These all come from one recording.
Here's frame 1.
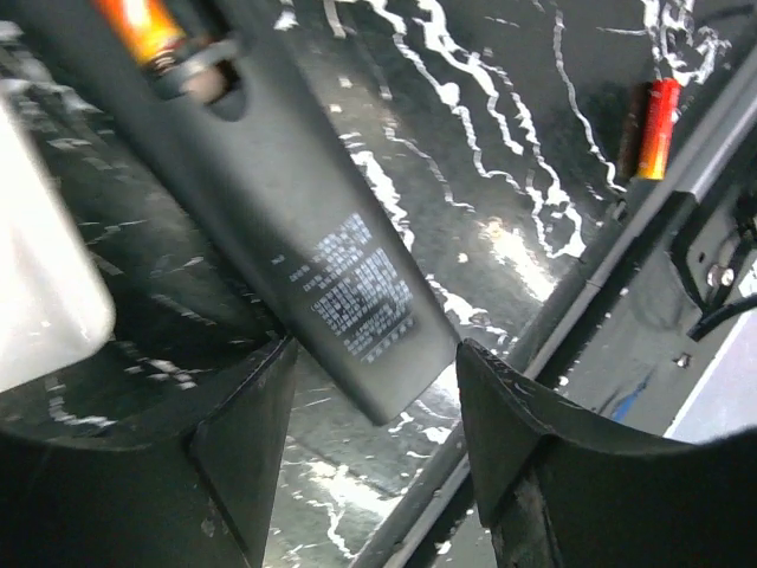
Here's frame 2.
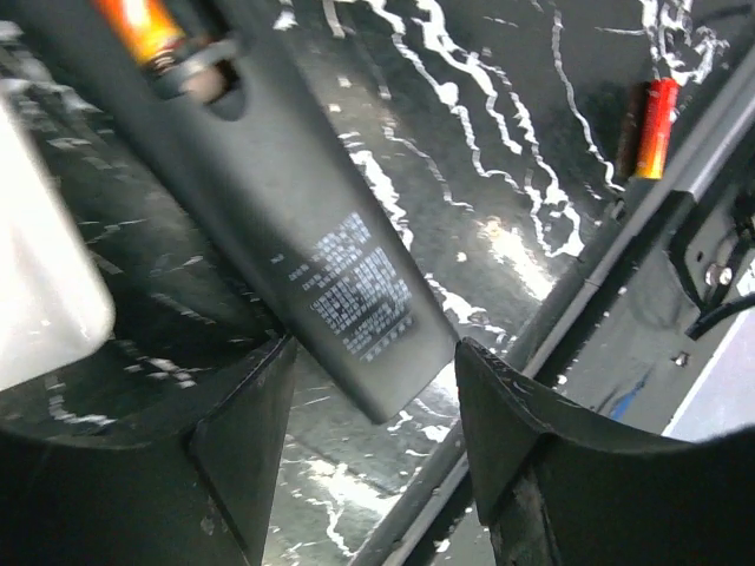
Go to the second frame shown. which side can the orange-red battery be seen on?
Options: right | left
right
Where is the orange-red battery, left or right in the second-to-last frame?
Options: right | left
right
